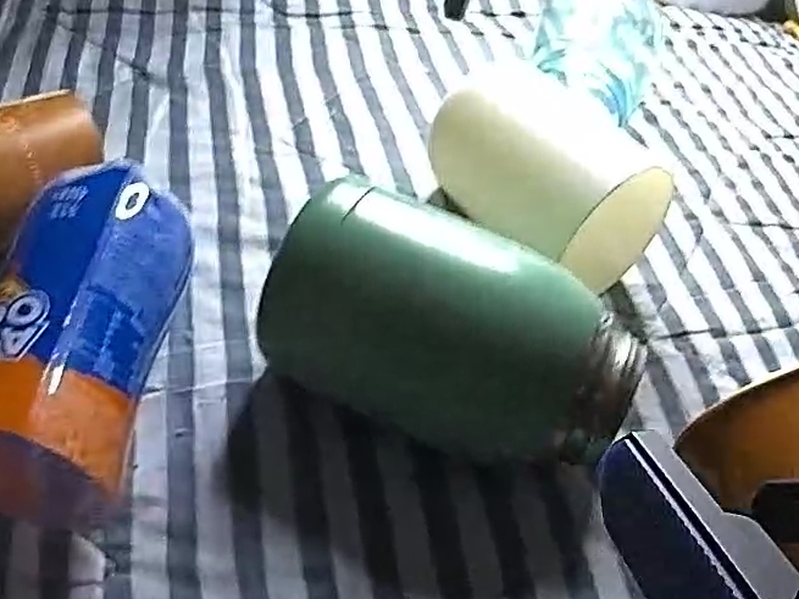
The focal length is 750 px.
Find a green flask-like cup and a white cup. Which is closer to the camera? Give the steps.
Green flask-like cup: pixel (397, 309), depth ≈ 23.1 cm
White cup: pixel (525, 154), depth ≈ 29.8 cm
Compare the depths: 23.1 < 29.8
Answer: green flask-like cup
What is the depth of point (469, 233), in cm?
24.5
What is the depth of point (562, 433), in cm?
21.9
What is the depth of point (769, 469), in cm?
19.3
